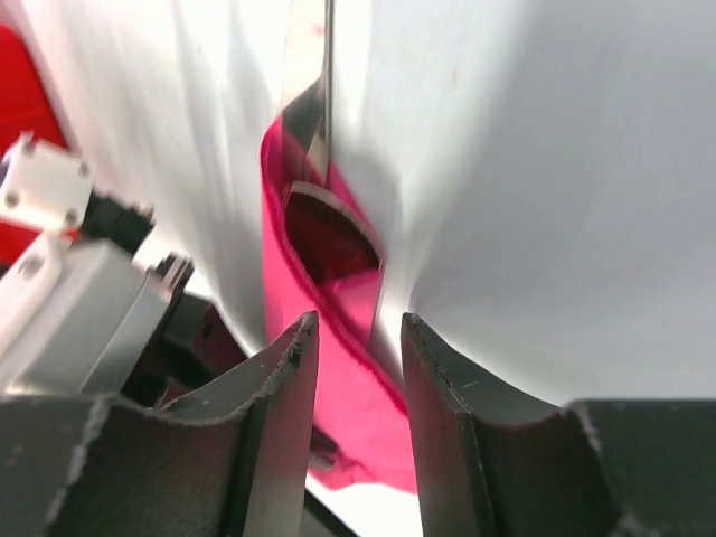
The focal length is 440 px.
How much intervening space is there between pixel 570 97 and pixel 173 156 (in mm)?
176

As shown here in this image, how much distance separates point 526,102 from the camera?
94 mm

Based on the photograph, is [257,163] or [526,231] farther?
[257,163]

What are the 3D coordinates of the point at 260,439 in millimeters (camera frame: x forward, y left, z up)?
(68, 16, -26)

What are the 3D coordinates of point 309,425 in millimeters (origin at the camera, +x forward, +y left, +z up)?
(121, 15, -43)

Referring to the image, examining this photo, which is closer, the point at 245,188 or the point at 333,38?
the point at 333,38

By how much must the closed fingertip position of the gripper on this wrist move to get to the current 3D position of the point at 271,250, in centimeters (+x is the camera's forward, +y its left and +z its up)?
(1.2, 3.3, 2.5)

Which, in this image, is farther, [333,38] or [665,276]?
[333,38]

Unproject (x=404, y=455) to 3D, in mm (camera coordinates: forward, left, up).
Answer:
(200, -19, -85)

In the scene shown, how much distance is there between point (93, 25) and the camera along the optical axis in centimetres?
19.3

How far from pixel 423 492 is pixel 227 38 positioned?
0.147 meters

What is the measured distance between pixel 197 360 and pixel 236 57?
0.370 ft

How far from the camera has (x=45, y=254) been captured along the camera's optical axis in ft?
0.333

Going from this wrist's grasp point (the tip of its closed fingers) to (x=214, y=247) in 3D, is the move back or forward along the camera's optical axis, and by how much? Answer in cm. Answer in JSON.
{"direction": "forward", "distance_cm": 7.4}

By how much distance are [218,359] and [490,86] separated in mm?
147

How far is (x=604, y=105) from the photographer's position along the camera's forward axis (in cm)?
8.5

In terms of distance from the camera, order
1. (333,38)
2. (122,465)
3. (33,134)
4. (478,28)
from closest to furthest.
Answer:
(122,465)
(478,28)
(333,38)
(33,134)

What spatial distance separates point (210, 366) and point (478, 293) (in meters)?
0.113

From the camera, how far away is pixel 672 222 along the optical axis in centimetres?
8.8

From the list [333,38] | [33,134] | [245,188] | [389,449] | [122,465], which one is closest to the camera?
[122,465]

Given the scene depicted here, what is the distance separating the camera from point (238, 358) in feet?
0.653

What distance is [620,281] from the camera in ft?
0.330

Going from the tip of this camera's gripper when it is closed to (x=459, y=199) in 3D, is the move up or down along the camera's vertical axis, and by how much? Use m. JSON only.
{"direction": "up", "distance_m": 0.036}

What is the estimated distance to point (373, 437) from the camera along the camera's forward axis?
204 mm

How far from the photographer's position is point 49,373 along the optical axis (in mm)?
97

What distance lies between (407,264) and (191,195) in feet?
0.411

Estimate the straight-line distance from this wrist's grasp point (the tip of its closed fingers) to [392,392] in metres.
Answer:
0.043
